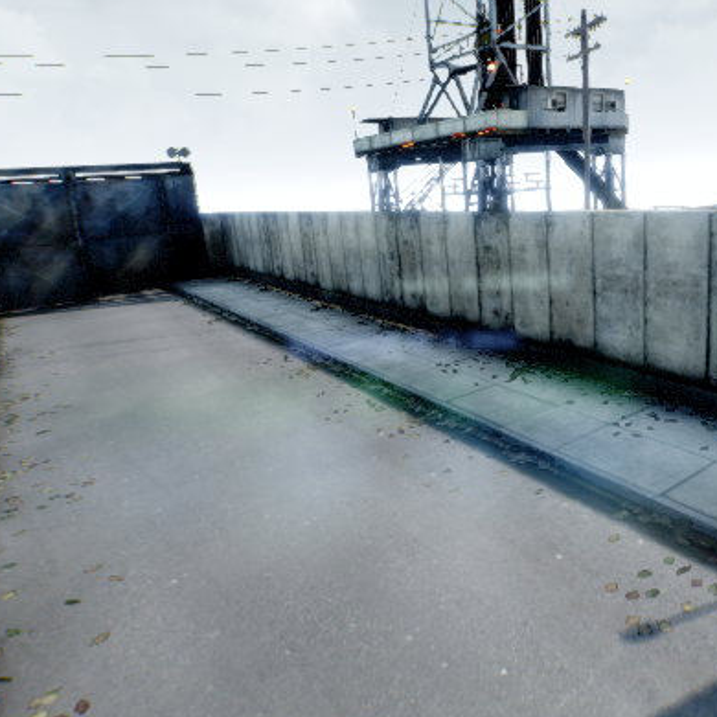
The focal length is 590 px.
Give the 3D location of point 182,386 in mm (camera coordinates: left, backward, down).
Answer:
(4109, -15192, 610)

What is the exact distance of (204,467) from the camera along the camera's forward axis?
10.6 meters

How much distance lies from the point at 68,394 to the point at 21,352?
21.5 feet

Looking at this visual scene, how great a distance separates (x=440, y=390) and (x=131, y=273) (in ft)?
78.6

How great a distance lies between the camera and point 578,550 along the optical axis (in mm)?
6917

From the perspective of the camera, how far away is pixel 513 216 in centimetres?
1254

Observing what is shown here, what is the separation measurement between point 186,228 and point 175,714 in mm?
29221

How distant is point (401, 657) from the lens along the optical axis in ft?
19.3

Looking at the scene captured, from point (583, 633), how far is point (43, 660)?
5.41 meters

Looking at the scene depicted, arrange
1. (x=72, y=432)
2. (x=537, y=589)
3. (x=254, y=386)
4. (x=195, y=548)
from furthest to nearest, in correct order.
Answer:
1. (x=254, y=386)
2. (x=72, y=432)
3. (x=195, y=548)
4. (x=537, y=589)

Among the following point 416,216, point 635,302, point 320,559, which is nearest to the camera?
point 320,559

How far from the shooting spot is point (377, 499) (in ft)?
28.7

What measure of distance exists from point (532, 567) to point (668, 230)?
6.13 m

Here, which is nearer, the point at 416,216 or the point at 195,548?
the point at 195,548

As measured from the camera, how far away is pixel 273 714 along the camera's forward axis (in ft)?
18.3

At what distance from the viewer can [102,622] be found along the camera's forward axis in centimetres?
718

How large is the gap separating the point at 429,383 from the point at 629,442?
4.73 m

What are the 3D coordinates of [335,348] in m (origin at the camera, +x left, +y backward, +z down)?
(0.52, -16.27, -0.33)

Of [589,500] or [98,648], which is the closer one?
[98,648]

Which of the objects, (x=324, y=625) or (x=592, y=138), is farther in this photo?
(x=592, y=138)

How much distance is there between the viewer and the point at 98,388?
1589cm

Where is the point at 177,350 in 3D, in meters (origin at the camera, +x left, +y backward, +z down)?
(5.30, -18.90, -0.35)

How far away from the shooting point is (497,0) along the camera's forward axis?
3191 centimetres
